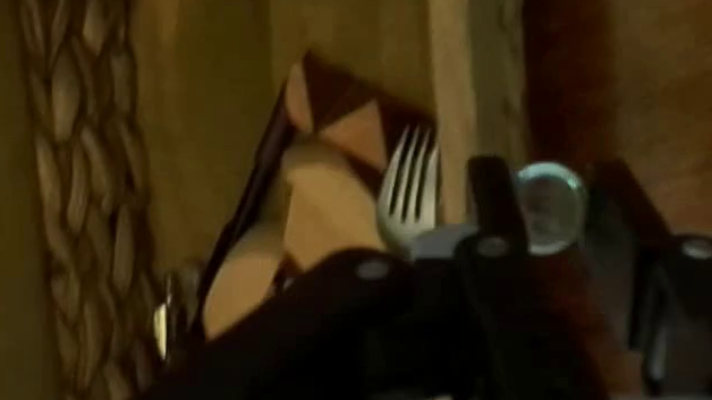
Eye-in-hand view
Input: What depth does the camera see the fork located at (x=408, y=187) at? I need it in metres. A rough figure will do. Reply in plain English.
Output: Along the camera's viewing axis, the fork located at (x=408, y=187) is 0.32 m out.
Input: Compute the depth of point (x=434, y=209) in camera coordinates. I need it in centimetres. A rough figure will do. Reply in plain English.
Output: Point (x=434, y=209) appears at a camera distance of 32 cm.
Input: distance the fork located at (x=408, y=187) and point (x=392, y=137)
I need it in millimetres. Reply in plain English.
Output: A straight line from the fork located at (x=408, y=187) to point (x=392, y=137) would be 23 mm long.
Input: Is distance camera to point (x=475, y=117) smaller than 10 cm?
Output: no
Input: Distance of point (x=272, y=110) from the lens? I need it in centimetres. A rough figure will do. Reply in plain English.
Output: The camera is separated from point (x=272, y=110) by 36 cm.
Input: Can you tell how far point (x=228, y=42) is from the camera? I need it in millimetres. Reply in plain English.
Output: The distance from the camera to point (x=228, y=42) is 364 mm.
